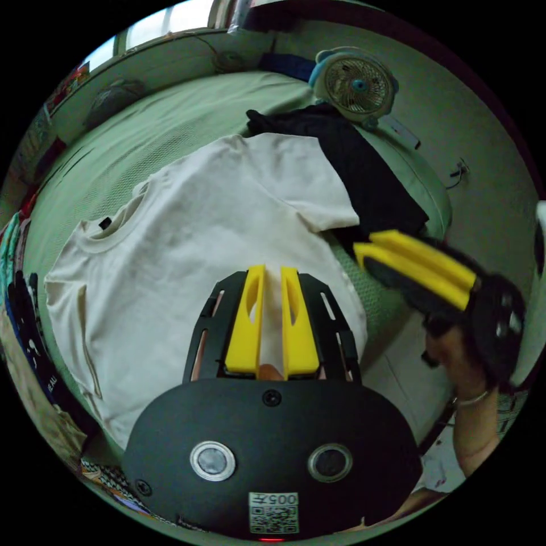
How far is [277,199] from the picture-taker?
243 millimetres

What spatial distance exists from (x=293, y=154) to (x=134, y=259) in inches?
13.06

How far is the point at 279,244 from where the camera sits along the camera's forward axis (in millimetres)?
230

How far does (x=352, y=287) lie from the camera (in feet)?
0.758

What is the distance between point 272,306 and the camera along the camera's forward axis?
0.204 metres

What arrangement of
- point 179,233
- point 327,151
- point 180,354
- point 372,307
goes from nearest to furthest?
1. point 180,354
2. point 179,233
3. point 372,307
4. point 327,151

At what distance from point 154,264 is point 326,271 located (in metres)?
0.257

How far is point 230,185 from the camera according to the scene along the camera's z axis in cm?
23.3

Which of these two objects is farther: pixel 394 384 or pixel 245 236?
pixel 394 384

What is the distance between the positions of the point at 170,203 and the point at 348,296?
1.036 ft

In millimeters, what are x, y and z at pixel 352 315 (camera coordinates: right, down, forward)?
(117, 59, 224)

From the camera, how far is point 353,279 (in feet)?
0.774

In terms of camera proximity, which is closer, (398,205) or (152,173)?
(152,173)

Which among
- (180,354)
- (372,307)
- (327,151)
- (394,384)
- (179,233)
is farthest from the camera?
(394,384)

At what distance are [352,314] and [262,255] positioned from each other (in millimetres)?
163

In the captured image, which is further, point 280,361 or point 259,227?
point 259,227

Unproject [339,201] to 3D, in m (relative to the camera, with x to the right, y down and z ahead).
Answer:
(0.104, -0.124, 0.233)

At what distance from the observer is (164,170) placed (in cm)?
22.5

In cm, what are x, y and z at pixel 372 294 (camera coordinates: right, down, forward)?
(16.3, 2.9, 23.9)

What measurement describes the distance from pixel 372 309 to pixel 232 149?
383 millimetres

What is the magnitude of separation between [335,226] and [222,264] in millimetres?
174

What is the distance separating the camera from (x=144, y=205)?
202mm

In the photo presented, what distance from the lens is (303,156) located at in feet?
0.825
